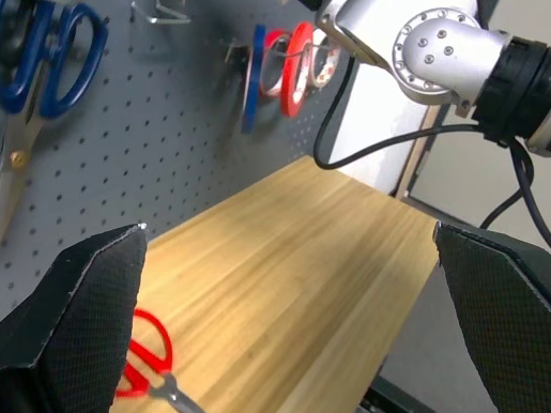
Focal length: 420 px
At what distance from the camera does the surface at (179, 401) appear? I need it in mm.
342 millimeters
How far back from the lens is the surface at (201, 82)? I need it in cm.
42.6 centimeters
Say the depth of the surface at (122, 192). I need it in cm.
40.8 centimeters
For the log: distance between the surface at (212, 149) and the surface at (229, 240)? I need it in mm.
116 millimeters
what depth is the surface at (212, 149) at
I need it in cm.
50.9 centimeters
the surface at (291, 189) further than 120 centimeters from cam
no
